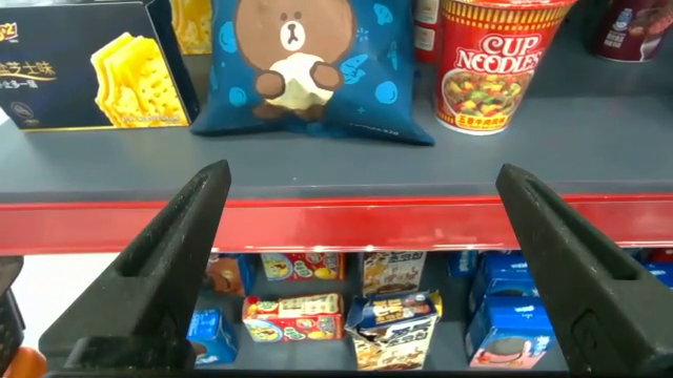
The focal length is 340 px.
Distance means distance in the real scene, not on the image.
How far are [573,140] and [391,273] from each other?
27.6 centimetres

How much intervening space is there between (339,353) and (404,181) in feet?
1.172

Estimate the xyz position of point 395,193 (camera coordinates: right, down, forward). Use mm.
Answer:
(42, 0, 237)

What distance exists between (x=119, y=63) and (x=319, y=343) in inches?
16.95

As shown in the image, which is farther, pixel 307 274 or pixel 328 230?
pixel 307 274

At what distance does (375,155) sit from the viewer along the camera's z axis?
25.5 cm

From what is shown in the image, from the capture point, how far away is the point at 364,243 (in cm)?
24.9

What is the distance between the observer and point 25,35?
9.05 inches

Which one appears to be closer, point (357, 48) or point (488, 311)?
point (357, 48)

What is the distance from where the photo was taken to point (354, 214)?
0.781 feet

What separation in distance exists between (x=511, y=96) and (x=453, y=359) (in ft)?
1.264

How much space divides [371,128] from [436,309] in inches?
10.58

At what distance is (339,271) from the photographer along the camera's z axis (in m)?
0.529

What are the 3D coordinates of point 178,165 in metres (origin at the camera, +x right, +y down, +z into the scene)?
(-0.113, -0.021, 0.251)

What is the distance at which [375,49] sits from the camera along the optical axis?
228 millimetres

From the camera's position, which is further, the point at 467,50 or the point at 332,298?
the point at 332,298

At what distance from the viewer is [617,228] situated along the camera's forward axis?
0.241 meters

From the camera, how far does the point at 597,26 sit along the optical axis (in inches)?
15.06

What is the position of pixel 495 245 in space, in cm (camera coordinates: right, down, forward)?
(11.8, 3.7, 25.1)

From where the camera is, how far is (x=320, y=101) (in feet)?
0.781

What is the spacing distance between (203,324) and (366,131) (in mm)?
348
